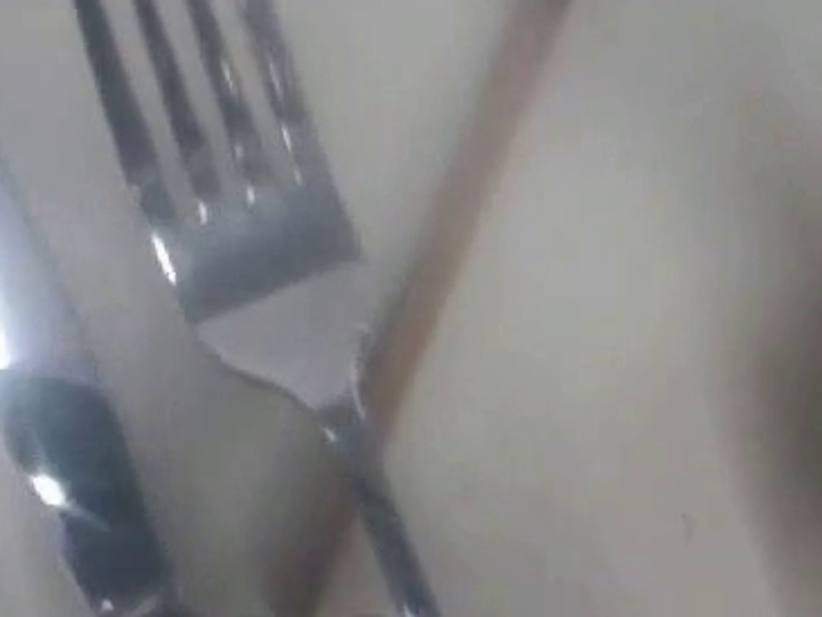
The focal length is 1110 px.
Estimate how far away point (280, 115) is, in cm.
13.5
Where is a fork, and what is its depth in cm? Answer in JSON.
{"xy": [275, 287], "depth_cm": 13.4}
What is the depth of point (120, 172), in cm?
13.1
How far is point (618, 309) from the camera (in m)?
0.144
